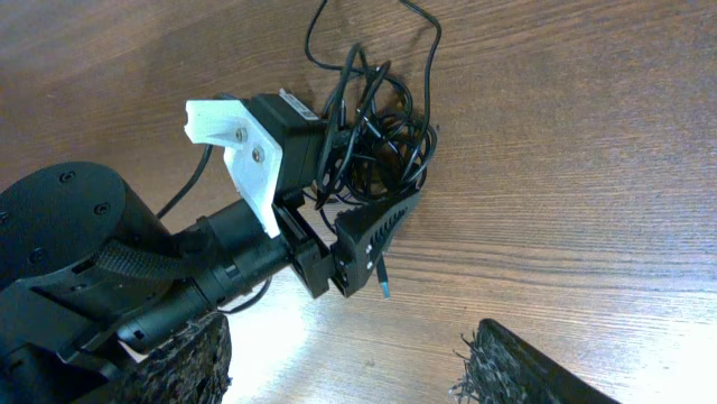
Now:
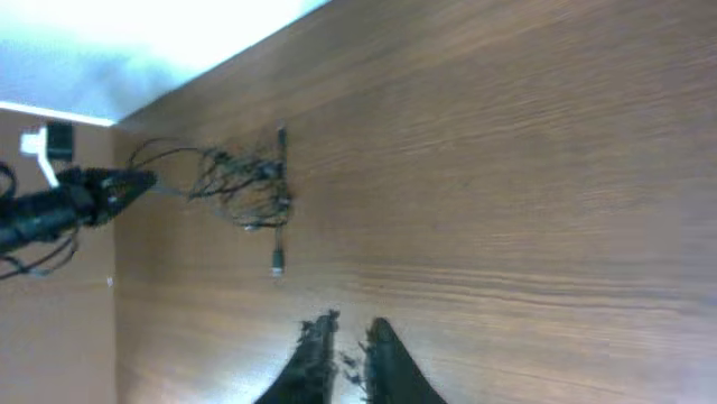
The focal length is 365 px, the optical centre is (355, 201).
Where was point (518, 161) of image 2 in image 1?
[514, 92]
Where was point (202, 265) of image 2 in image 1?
hidden
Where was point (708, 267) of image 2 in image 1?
out of view
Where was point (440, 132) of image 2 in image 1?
[402, 51]
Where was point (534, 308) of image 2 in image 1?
[529, 287]
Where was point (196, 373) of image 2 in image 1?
hidden
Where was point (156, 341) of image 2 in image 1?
hidden
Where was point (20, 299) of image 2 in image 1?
out of view
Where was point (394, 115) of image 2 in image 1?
[334, 25]
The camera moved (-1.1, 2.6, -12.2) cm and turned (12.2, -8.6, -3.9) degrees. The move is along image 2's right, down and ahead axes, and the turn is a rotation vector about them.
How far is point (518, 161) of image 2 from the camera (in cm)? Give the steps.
Same point in image 1: (514, 92)
Lens distortion: small
Without the rotation = (514, 92) rotated by (-12.2, 8.6, 3.9) degrees = (582, 181)
Disparity in x = 582 − 518 = 64 px
Pixels from centre = 582 − 355 = 227 px
Depth = (focal length × move right − pixels from centre × move ahead) ÷ disparity = (365 × (-1.1) − 227 × (-12.2)) ÷ 64 = (-401.5 − (-2769.4)) ÷ 64 = 2367.9 ÷ 64 = 37.0 cm
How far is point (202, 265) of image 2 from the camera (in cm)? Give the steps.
Same point in image 1: hidden, so can't triangulate
Depth ≈ 71.2 cm
